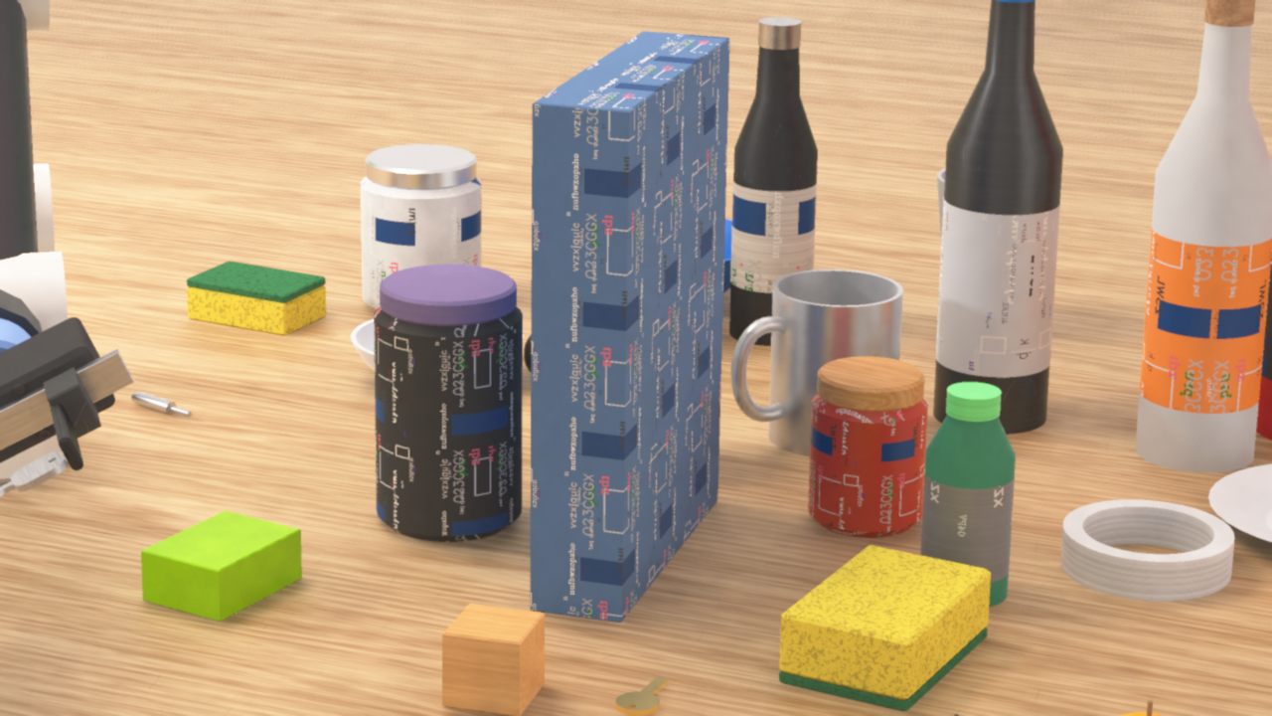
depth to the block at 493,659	1.48 m
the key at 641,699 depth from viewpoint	1.50 m
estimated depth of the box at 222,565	1.59 m
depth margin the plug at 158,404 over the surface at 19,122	0.34 m
